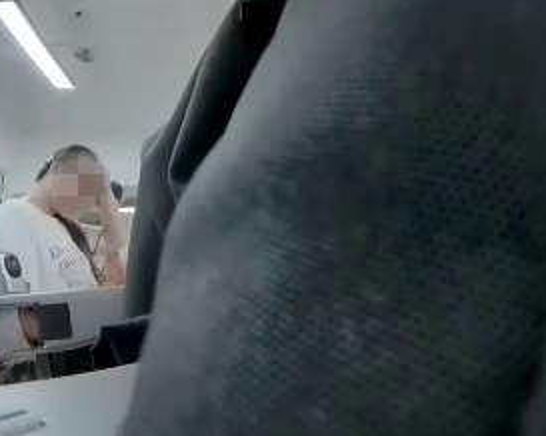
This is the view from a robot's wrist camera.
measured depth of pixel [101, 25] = 2.71 m
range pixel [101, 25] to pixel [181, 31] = 0.87 m
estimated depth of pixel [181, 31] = 2.96 m
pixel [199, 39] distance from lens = 3.11 m
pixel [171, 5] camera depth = 2.58 m
